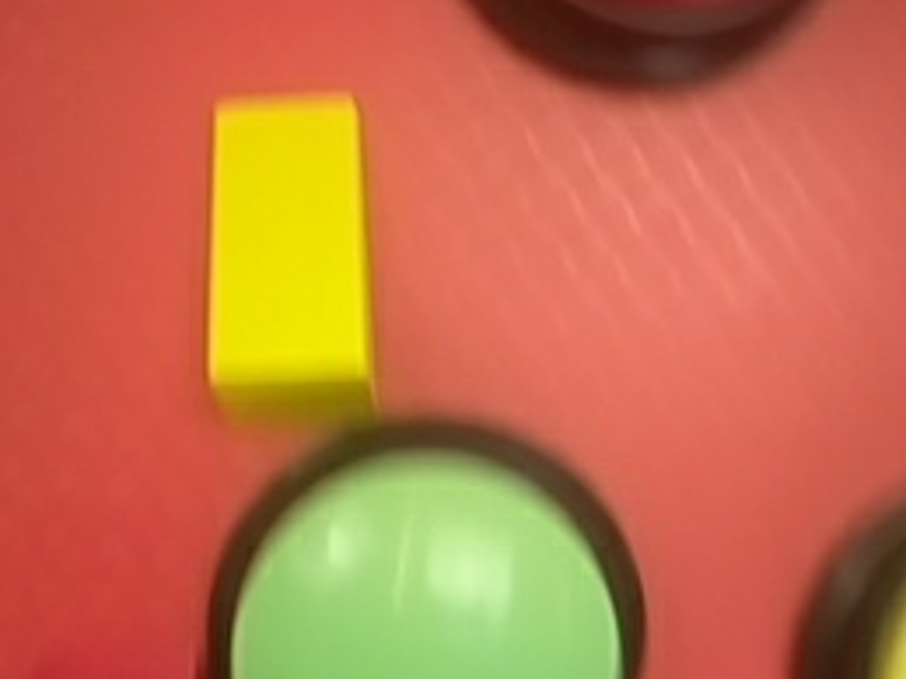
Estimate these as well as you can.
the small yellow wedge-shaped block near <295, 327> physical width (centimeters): 3.0
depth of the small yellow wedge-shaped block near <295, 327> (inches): 8.5
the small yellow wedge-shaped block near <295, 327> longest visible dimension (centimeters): 6.4
